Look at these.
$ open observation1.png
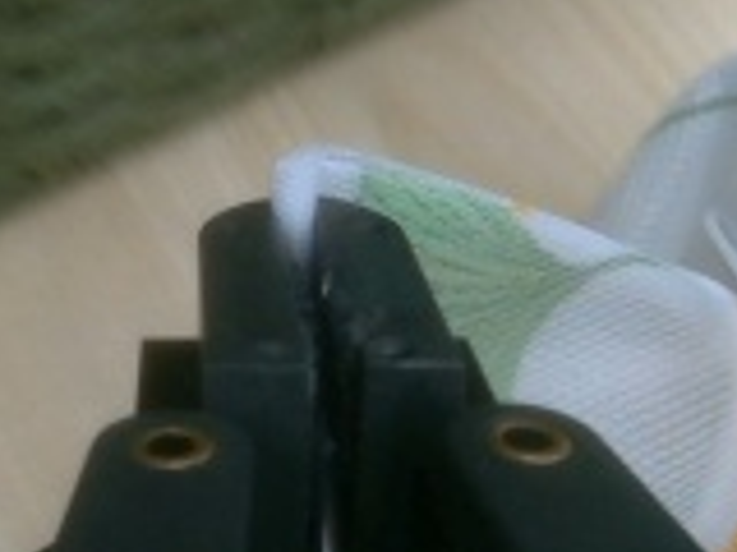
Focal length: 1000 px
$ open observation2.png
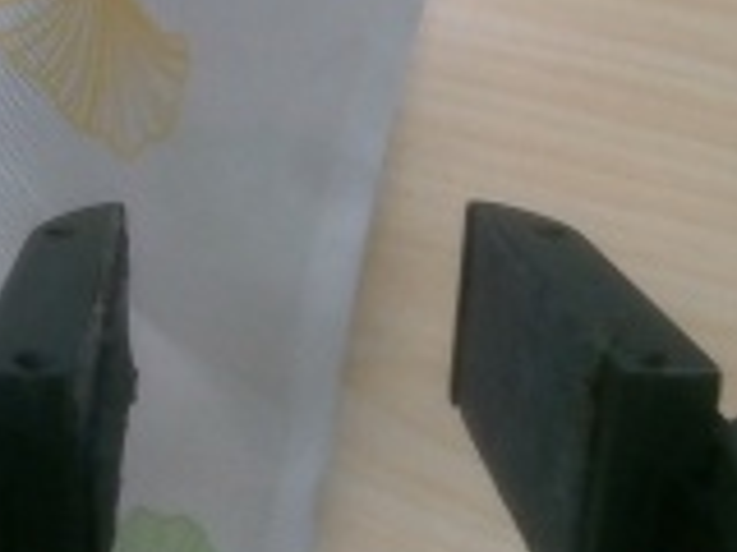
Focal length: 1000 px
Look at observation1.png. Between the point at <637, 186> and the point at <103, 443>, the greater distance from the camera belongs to the point at <637, 186>.
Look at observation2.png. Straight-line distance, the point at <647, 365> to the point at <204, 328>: 14.9 centimetres.
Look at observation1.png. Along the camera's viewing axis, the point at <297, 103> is 19.4 centimetres out.
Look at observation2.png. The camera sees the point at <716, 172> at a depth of 27.0 centimetres.
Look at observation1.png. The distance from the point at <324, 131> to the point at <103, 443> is 13.1 centimetres.
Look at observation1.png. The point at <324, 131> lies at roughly 19.4 centimetres from the camera.
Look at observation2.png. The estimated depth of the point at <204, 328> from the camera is 21.5 centimetres.
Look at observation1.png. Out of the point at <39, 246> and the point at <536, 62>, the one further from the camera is the point at <536, 62>.
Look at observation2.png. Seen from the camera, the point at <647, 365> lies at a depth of 7.6 centimetres.
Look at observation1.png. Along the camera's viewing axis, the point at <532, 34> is 21.2 centimetres out.
